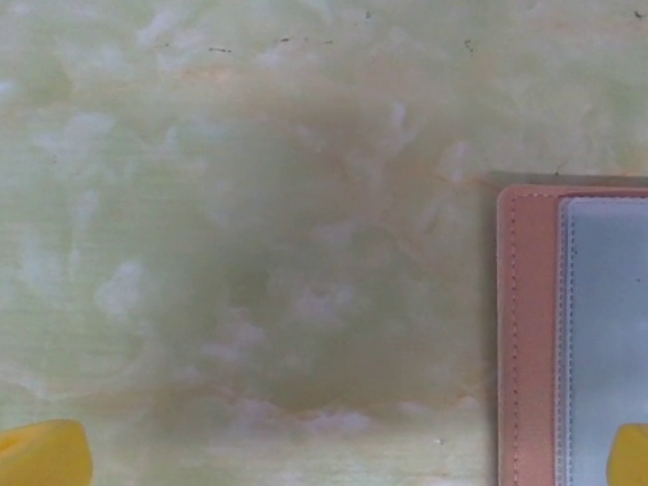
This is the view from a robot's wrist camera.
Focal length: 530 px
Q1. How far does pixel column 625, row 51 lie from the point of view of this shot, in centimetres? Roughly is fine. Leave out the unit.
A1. 15

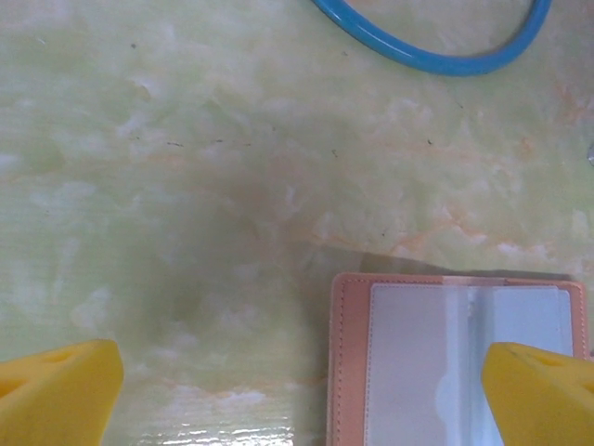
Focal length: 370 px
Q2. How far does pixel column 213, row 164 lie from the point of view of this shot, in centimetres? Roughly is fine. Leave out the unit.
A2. 14

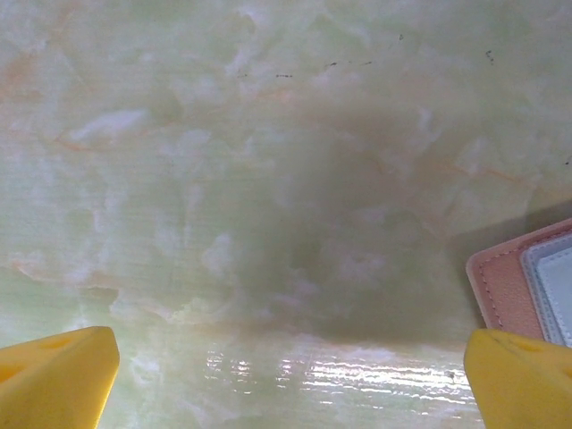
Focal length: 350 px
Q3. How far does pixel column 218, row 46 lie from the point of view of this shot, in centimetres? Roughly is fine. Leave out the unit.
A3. 12

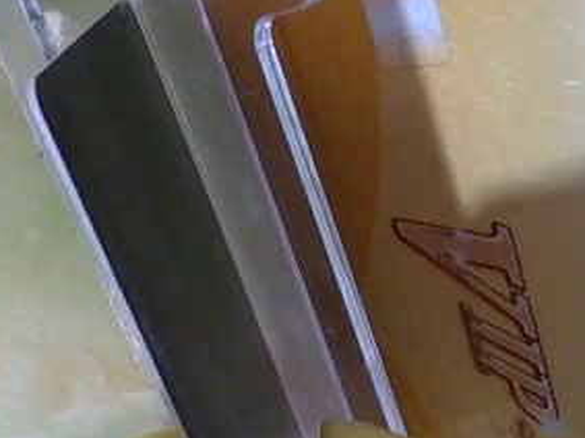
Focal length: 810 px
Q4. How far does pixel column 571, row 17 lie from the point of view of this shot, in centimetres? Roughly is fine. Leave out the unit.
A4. 7

